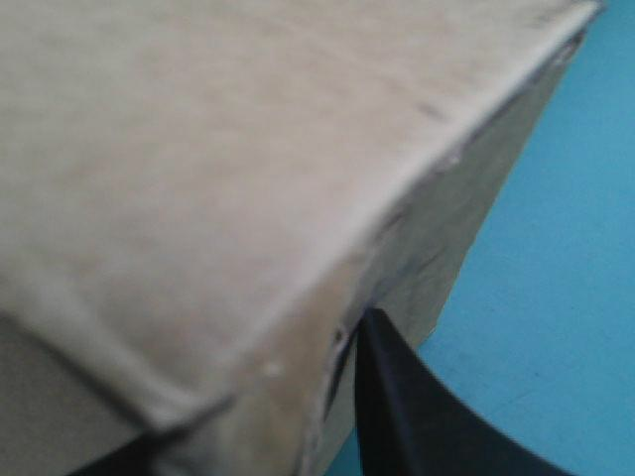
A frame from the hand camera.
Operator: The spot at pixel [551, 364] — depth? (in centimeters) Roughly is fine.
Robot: around 24 cm
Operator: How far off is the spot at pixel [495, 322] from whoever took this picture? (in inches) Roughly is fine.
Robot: around 10 in
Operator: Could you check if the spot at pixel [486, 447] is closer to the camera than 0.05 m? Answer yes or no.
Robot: no
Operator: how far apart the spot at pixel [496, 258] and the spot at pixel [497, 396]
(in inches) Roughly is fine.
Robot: around 3 in
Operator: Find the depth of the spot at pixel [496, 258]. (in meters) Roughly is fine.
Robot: around 0.26 m
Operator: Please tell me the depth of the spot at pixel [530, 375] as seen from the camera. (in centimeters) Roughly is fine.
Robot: around 24 cm
